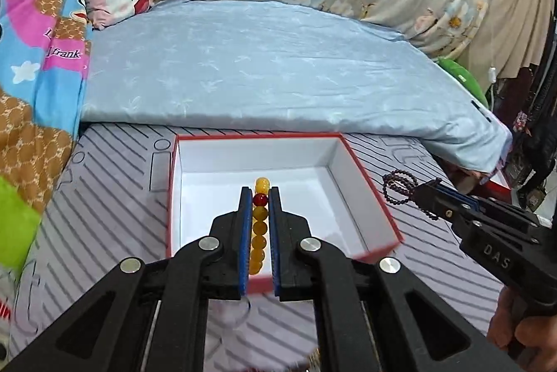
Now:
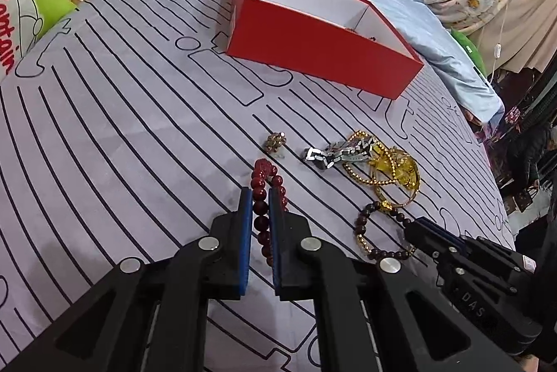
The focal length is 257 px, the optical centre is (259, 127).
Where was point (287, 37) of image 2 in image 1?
hidden
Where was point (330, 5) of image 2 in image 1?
[293, 154]
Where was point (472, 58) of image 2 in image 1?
[468, 86]
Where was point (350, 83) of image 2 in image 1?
hidden
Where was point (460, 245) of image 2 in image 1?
moved
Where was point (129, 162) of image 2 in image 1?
out of view
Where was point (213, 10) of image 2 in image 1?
[160, 223]
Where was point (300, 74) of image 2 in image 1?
[258, 297]
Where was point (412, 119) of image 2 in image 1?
hidden
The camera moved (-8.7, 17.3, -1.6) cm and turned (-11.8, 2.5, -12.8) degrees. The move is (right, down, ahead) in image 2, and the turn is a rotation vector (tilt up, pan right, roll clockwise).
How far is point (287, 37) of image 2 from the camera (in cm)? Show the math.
In image 1: hidden, so can't triangulate
Depth ≈ 23.1 cm
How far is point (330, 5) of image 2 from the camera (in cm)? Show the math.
In image 1: (293, 154)
Lens distortion: too large to triangulate
Depth ≈ 37.8 cm
